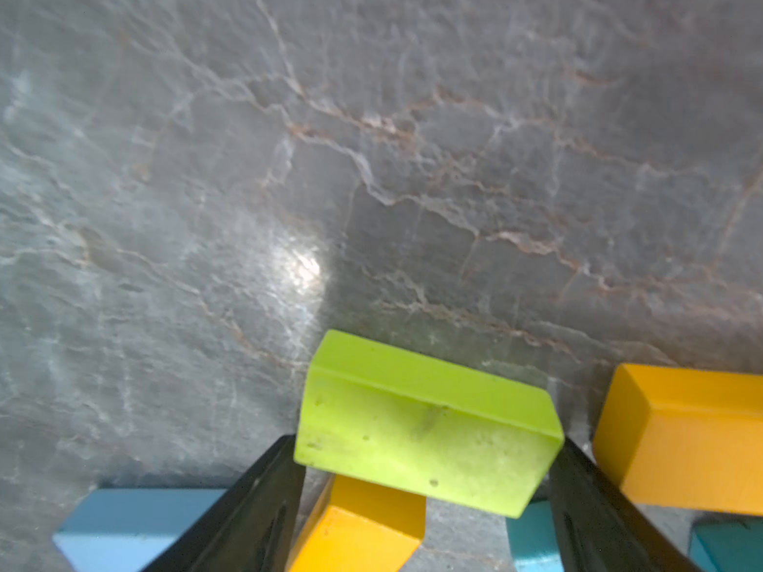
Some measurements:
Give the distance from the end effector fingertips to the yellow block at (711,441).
6.9 centimetres
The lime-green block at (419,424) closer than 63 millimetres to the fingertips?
Yes
